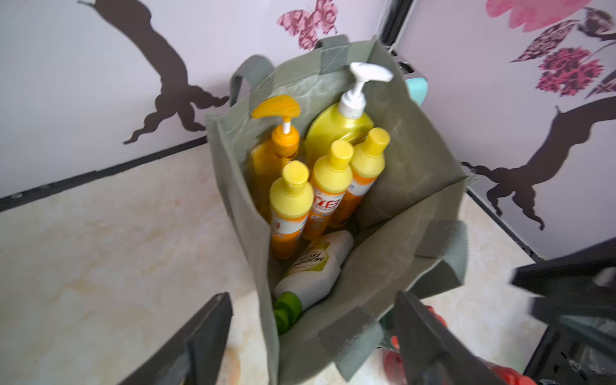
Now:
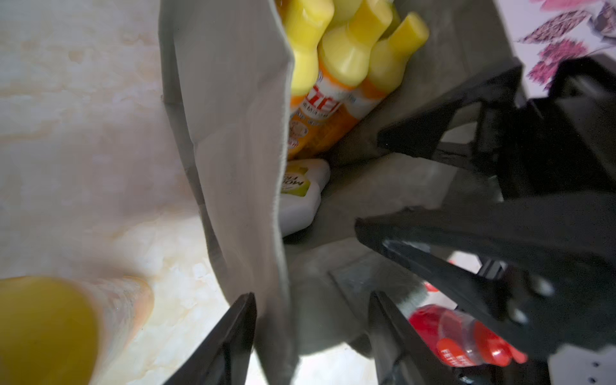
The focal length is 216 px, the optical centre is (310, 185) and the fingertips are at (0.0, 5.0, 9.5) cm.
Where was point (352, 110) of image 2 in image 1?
[355, 192]
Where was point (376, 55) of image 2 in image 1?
[356, 163]
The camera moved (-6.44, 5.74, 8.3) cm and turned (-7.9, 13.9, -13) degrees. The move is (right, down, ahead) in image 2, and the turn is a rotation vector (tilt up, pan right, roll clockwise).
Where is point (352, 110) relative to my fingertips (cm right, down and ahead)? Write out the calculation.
Same point in image 1: (355, 192)
Lens distortion: small, but non-square pixels can throw off triangulation
Depth by eye ≈ 27.1 cm
Right of the camera ≈ 5.3 cm
Down from the camera ≈ -8.7 cm
Offset = (right, down, depth) − fingertips = (5.3, -8.7, 27.1) − (0.0, 5.0, 9.5) = (5.3, -13.7, 17.6) cm
Would closing now pinch that exact spot? no
